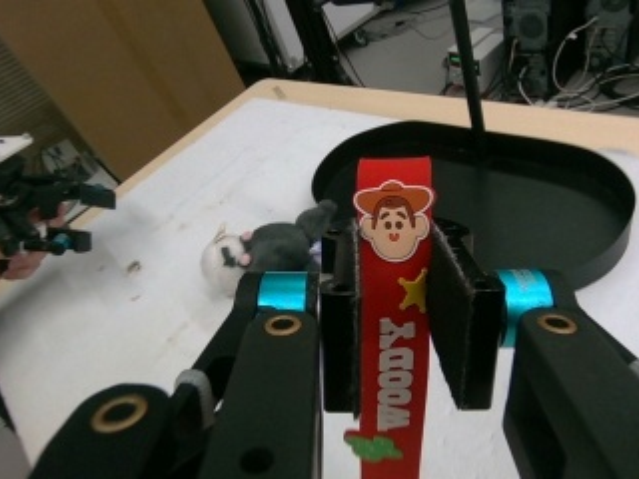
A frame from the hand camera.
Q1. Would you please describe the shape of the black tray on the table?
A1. It is a wide, shallow tray with rounded ends and a raised rim.

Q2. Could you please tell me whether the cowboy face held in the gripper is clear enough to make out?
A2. Yes, the cowboy face is clear enough to make out, though the image is slightly soft.

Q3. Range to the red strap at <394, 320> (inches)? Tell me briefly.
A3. The red strap at <394, 320> is at a depth of 3.8 inches.

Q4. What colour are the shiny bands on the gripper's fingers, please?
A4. Bright metallic blue

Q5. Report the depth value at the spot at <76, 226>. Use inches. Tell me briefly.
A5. Along the camera's viewing axis, the spot at <76, 226> is 25.3 inches out.

